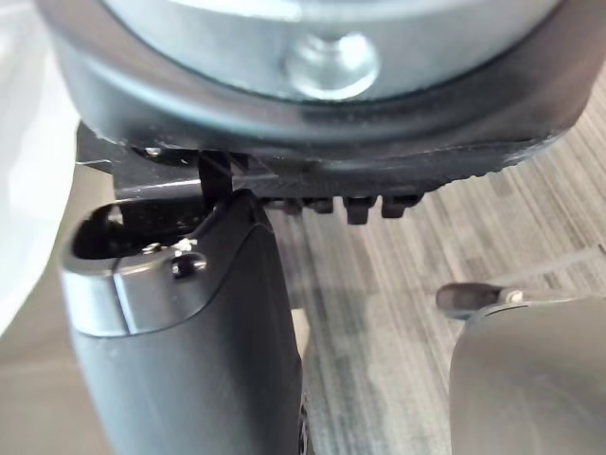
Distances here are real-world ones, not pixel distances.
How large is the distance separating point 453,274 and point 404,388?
238 mm

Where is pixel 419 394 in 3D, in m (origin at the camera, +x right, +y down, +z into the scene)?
(0.208, 0.305, 0.537)

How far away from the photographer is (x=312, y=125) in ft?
0.170

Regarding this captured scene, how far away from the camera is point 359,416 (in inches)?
22.05

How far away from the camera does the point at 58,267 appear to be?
167mm

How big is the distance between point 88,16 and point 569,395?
198 mm

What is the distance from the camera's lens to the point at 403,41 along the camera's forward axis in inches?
1.81

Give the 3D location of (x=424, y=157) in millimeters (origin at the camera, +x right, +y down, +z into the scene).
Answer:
(27, -17, 66)

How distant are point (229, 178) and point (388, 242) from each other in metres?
0.575

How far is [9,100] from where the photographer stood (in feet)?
0.558

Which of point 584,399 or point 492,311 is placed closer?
point 584,399

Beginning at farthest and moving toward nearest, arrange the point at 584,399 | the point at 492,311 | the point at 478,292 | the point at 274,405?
the point at 478,292 > the point at 492,311 > the point at 584,399 > the point at 274,405

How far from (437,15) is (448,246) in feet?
1.977

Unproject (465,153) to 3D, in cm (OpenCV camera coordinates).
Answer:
(3.5, -1.8, 6.4)

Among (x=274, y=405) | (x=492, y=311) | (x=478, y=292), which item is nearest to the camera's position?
(x=274, y=405)

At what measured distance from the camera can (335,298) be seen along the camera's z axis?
615 mm

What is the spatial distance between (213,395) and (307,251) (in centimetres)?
59.4

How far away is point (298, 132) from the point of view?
2.06 inches

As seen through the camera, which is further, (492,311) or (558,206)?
(558,206)

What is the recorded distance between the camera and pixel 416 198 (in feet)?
0.316

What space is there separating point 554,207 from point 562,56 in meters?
0.674

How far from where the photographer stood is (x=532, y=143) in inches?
2.42

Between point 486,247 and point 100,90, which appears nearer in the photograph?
point 100,90
